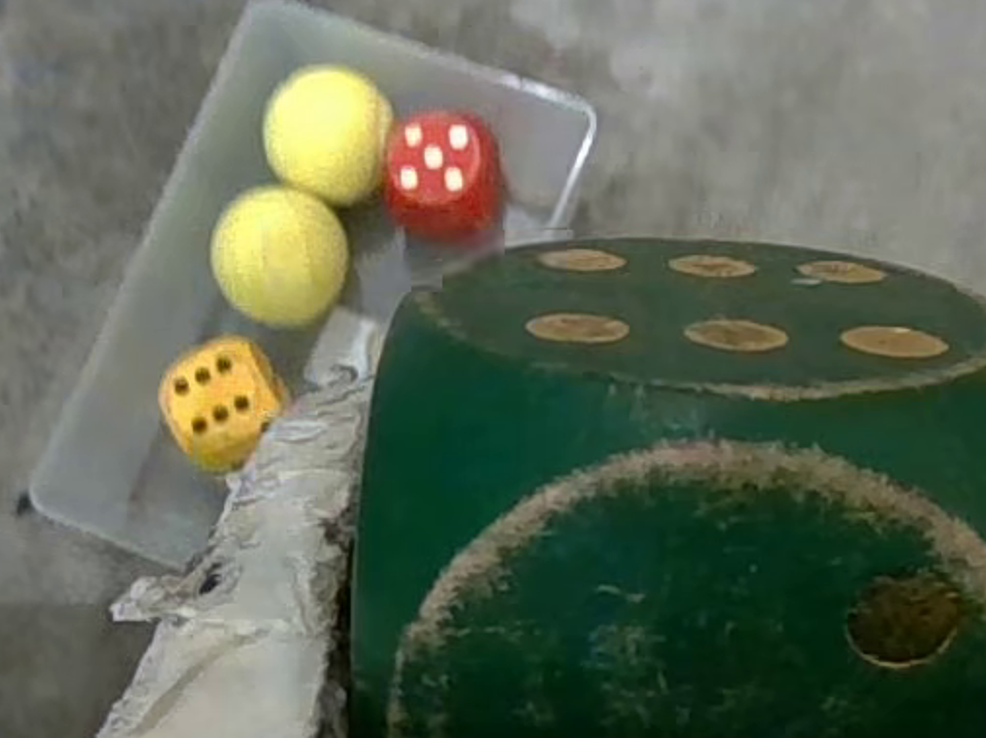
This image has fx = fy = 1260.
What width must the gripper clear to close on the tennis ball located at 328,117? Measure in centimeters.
6.0 cm

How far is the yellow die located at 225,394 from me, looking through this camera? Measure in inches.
23.4 in

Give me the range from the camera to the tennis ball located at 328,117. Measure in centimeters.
60.5 cm

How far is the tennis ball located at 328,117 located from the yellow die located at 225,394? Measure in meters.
0.143 m

